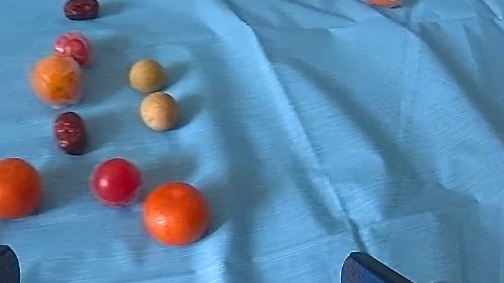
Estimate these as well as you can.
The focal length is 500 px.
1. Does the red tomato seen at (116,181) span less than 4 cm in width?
Yes
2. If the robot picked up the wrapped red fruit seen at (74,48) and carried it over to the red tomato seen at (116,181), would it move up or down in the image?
Down
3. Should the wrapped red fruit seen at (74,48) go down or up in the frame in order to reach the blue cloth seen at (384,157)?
Down
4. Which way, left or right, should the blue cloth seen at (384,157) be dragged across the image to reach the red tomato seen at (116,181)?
Left
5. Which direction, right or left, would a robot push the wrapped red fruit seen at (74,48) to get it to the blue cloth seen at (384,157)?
Right
